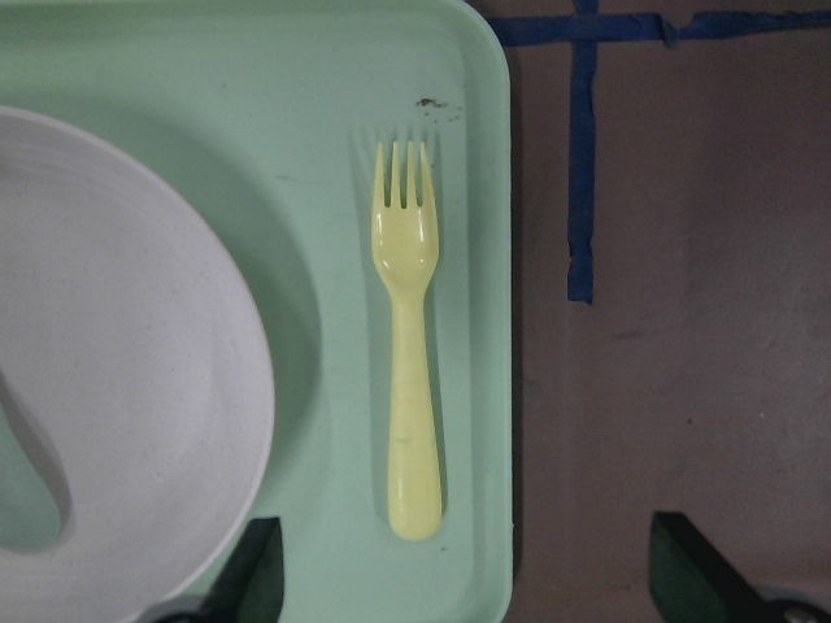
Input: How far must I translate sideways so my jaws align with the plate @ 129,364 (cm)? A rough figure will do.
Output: 12 centimeters to the left
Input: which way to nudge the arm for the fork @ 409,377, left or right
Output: left
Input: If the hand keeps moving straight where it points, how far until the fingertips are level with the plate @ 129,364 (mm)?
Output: 75 millimeters
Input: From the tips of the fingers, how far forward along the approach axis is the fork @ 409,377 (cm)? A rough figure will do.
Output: 8 centimeters
